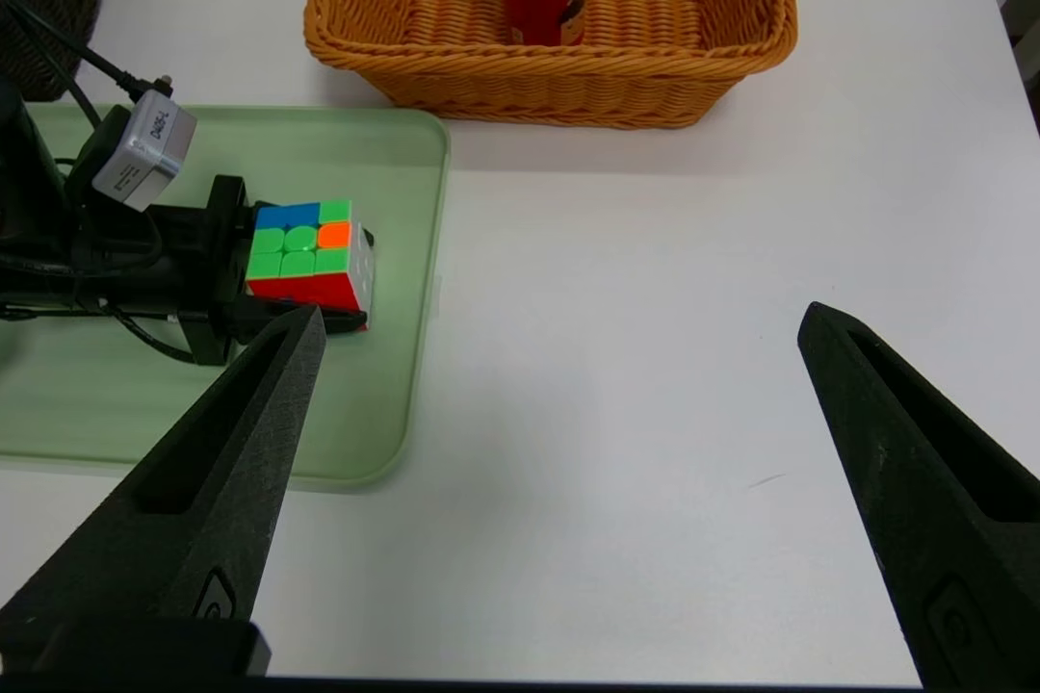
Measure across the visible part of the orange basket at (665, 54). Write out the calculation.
True span ~ 26.4 cm
Opposite edges: (325, 64), (777, 64)
Span in pixels = 777 - 325 = 452 px
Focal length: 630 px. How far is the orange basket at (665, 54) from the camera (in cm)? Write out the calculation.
Distance = focal length * true span / span in pixels = 630 * 26.4 / 452 = 36.8 cm
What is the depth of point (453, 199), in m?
0.431
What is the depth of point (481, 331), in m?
0.389
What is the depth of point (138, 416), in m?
0.377
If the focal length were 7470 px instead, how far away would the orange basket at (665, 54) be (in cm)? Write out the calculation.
Distance = focal length * true span / span in pixels = 7470 * 26.4 / 452 = 436.3 cm
